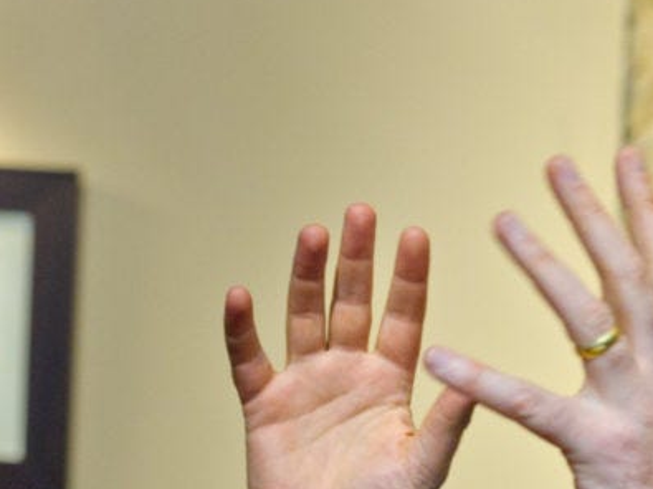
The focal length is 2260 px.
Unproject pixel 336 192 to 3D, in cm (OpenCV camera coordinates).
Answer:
(2, -10, 444)

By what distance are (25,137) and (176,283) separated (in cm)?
40

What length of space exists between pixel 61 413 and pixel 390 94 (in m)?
0.90

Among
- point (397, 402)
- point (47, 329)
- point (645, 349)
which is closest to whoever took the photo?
point (645, 349)

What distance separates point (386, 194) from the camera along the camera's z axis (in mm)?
4449

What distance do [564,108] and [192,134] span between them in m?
0.75

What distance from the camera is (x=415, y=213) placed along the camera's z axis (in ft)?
14.6

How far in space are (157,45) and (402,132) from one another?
1.67ft

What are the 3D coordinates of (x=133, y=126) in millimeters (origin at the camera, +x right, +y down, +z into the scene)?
(-373, -228, 4431)

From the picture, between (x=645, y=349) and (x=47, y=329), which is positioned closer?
(x=645, y=349)

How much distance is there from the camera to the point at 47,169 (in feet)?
14.4

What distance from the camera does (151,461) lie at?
4.32 meters

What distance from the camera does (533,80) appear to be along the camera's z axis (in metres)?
4.54

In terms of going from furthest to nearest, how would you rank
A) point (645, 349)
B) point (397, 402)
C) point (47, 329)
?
1. point (47, 329)
2. point (397, 402)
3. point (645, 349)

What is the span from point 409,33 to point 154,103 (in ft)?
1.73

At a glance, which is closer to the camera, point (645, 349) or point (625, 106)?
point (645, 349)

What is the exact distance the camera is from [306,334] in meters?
2.07

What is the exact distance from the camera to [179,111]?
175 inches

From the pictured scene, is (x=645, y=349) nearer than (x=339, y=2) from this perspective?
Yes

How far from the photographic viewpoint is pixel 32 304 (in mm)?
4319

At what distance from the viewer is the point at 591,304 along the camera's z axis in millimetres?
1404

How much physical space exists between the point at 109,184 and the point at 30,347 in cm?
35

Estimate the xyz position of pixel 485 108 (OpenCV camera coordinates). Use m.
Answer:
(0.32, -0.27, 4.52)
